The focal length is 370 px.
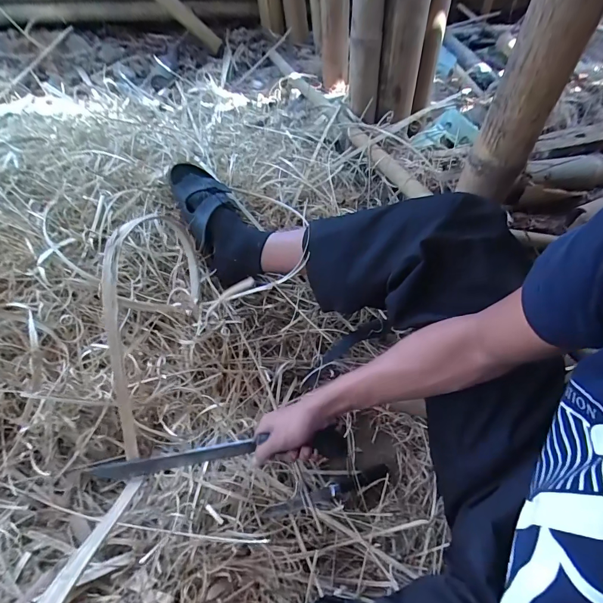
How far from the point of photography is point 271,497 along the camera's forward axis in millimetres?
565

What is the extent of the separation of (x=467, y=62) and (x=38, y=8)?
1.594 meters

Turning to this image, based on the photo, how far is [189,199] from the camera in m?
0.694

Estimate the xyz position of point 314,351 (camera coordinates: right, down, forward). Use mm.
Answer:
(24, 93, 695)

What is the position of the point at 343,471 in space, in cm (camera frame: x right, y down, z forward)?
(7.0, 28.4, 62.6)

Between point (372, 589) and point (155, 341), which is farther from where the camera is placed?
point (155, 341)

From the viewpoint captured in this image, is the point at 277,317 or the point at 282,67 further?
the point at 282,67

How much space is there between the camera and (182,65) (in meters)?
1.315

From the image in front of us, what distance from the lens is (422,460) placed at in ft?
2.083

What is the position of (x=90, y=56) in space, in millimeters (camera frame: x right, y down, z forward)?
(-727, -846, 1290)

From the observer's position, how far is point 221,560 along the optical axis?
0.512 metres

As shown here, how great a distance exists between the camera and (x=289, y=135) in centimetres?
98.2

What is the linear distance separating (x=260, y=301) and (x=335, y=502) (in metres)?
0.364

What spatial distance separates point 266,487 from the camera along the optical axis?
0.568m

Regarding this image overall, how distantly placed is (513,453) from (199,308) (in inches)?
19.88

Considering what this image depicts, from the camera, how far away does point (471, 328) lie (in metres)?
0.399

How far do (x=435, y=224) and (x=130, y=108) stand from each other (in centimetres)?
106.5

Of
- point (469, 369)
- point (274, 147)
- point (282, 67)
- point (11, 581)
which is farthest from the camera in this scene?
point (282, 67)

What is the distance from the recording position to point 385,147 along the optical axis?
93.2 centimetres

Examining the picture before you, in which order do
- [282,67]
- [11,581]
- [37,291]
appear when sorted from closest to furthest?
[11,581]
[37,291]
[282,67]

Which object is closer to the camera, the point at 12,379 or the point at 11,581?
the point at 11,581

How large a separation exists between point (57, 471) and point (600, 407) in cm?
66.6

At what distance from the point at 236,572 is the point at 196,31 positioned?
1.586 meters
